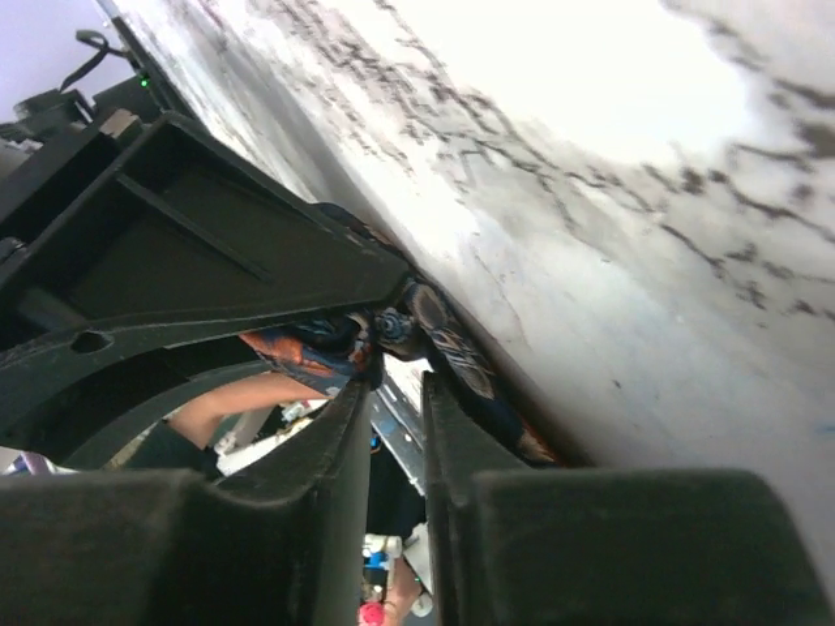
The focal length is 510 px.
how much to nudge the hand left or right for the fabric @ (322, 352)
I'd say 21 mm to the left.
